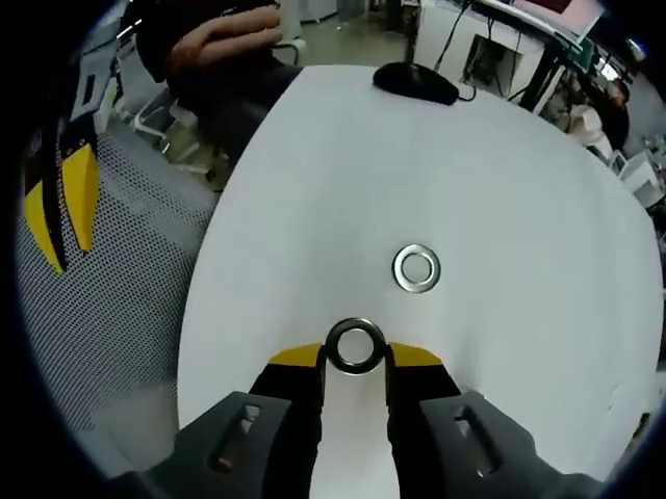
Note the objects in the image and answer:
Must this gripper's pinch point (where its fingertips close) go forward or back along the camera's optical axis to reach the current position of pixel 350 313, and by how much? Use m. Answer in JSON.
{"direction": "forward", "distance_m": 0.024}

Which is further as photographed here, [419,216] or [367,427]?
[419,216]

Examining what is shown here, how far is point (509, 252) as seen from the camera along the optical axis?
0.522ft

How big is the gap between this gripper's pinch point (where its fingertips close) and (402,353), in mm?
37

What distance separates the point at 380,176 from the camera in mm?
187

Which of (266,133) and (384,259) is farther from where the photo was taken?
(266,133)

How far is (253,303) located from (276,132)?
0.18 metres

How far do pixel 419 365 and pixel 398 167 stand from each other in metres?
0.17

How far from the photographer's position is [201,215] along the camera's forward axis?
0.18 metres

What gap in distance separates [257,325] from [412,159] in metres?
0.20

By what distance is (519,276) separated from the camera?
0.15 meters

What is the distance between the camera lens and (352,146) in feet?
0.66

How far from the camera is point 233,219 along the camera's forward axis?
0.18 metres

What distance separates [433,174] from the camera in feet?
0.61

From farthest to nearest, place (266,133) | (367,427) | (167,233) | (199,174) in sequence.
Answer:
(199,174) → (266,133) → (167,233) → (367,427)

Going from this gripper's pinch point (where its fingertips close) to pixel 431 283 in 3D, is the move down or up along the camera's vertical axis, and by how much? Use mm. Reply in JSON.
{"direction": "up", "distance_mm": 29}

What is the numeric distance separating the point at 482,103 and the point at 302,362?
0.37 metres

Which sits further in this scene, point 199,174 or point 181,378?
point 199,174

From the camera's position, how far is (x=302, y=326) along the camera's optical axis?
0.15 m

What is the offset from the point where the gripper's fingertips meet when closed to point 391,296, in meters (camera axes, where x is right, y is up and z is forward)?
(0.020, 0.020, 0.026)

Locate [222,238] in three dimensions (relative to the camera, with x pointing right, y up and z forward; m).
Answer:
(-0.114, 0.008, 0.176)

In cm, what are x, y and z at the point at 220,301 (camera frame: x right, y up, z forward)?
(-10.7, -4.5, 15.7)

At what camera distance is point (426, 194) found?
0.18 meters

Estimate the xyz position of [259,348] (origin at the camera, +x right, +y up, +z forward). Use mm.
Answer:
(-67, -76, 145)

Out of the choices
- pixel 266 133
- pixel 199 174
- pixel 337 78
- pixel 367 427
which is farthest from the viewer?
pixel 199 174

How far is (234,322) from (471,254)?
0.654ft

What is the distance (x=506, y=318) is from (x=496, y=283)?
0.03 meters
